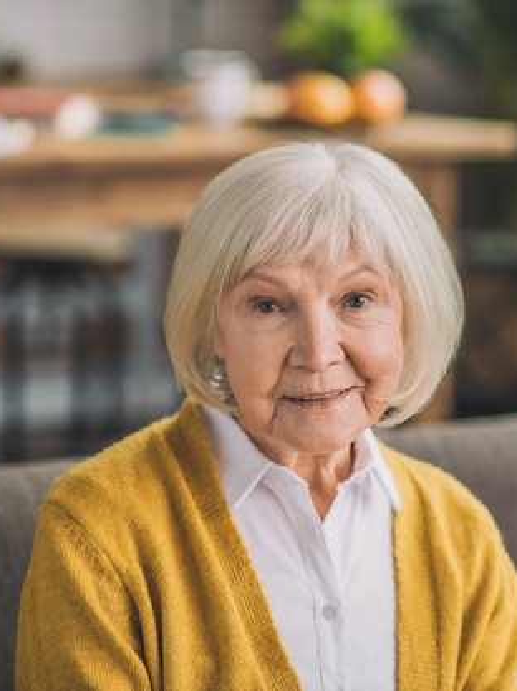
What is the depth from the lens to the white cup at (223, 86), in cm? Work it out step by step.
Opposite edges: (181, 71), (257, 71)
Actual size across the view ≈ 16.0 cm
Size in the image = 257 − 181 = 76 px
Focal length ≈ 1450 px
Distance from the camera = focal length × actual size / size in the image = 1450 × 16.0 / 76 = 305.3 cm
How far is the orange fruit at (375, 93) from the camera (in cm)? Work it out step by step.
Opposite edges: (377, 68), (377, 125)
Actual size across the view ≈ 11.9 cm
Size in the image = 125 − 68 = 57 px
Distance from the camera = focal length × actual size / size in the image = 1450 × 11.9 / 57 = 302.7 cm
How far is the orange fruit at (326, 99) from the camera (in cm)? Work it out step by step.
Opposite edges: (289, 99), (354, 99)
Actual size across the view ≈ 13.2 cm
Size in the image = 354 − 289 = 65 px
Distance from the camera = focal length × actual size / size in the image = 1450 × 13.2 / 65 = 294.5 cm
